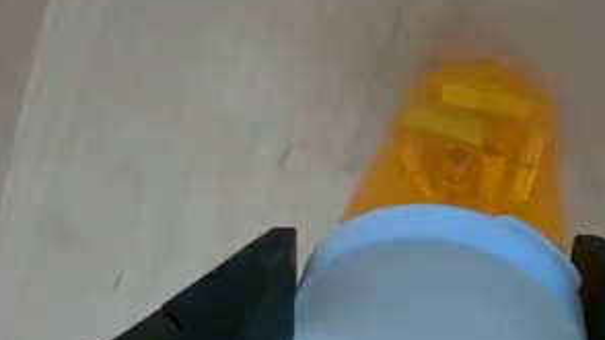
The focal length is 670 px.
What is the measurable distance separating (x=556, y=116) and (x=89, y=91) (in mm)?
117

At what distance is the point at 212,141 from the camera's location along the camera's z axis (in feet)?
0.575

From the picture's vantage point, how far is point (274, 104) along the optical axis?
16.7 cm

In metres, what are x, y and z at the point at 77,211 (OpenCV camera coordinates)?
(-0.062, 0.011, 0.195)

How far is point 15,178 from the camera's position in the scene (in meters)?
0.195

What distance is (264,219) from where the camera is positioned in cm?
18.2

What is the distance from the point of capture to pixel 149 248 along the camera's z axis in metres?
0.195

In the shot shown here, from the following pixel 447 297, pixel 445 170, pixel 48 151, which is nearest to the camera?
pixel 447 297

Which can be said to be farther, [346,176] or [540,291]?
[346,176]

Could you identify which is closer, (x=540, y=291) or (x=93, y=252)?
(x=540, y=291)

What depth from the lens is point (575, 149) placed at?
153mm

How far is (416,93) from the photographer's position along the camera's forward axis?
0.500 feet

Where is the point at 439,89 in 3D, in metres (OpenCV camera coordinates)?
(0.031, -0.018, 0.146)

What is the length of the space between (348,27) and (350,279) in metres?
0.074

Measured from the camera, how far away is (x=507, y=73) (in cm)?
14.7

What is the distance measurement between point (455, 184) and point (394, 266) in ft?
0.154

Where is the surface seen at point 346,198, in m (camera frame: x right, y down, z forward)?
(0.012, 0.007, 0.173)

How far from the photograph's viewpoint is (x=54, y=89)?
180 millimetres

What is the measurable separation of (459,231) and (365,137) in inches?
2.94

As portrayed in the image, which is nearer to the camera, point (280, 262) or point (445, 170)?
point (280, 262)

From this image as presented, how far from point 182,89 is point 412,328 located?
0.096 metres

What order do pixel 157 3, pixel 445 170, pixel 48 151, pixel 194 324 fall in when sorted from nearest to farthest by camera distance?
pixel 194 324 → pixel 445 170 → pixel 157 3 → pixel 48 151

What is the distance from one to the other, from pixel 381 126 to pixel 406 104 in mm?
12
